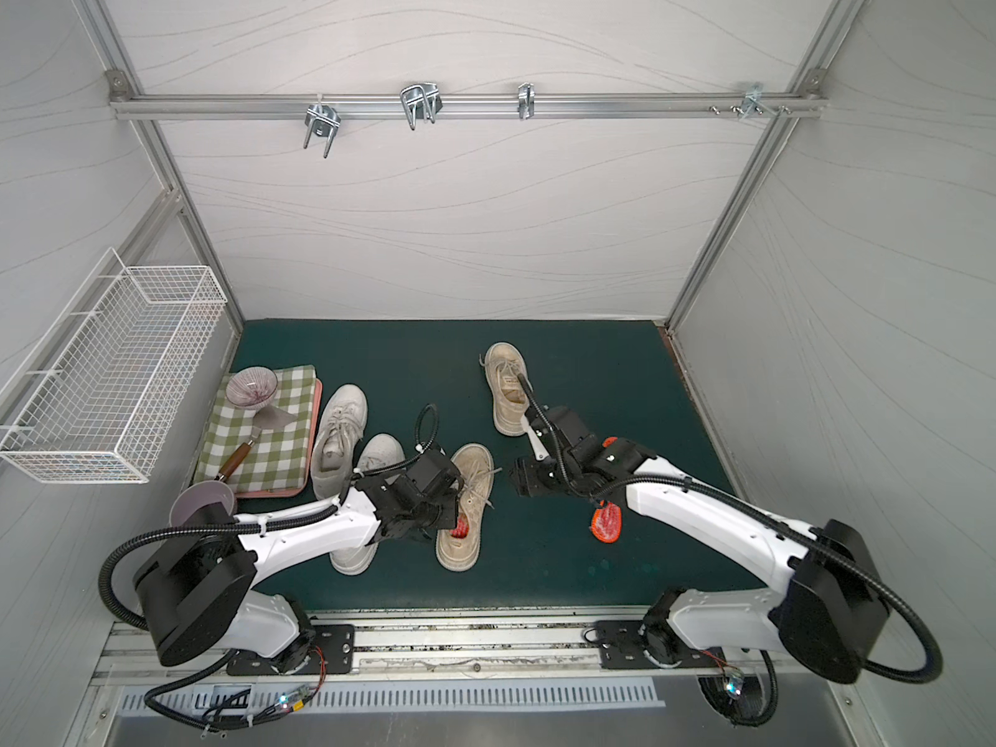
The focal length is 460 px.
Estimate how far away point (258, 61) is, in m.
0.783
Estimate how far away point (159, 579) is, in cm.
45.0
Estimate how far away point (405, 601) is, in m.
0.805
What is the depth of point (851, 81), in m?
0.752
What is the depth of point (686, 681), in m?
0.725
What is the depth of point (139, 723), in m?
0.695
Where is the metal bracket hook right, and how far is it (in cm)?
(753, 103), 77.5 cm
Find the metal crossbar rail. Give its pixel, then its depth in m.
(121, 106), 0.784 m
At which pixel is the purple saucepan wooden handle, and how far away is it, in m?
(188, 504), 0.868 m
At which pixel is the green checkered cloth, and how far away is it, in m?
(279, 458), 0.975 m
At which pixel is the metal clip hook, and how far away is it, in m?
(526, 104), 0.794 m
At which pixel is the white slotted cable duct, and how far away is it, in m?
(287, 699), 0.698 m
